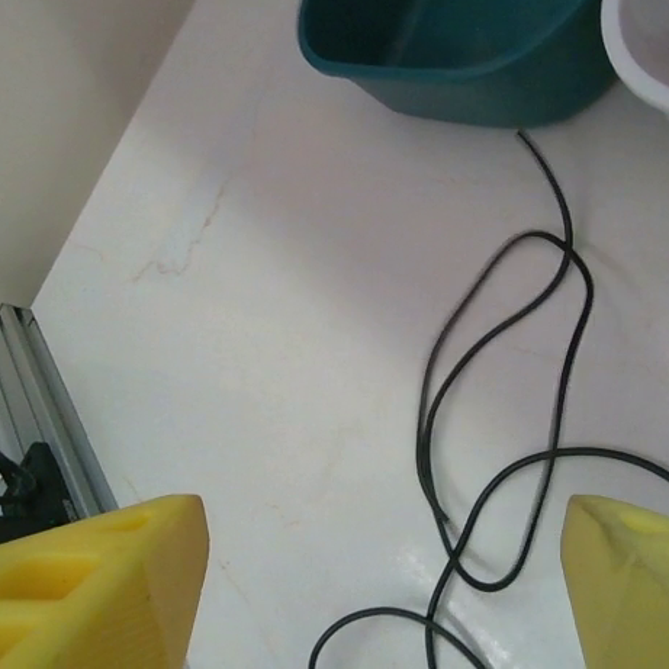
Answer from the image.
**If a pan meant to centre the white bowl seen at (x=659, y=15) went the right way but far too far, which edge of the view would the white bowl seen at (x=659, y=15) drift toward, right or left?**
left

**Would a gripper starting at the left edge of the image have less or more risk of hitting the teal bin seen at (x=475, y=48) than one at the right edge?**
less

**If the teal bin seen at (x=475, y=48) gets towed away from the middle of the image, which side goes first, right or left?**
right

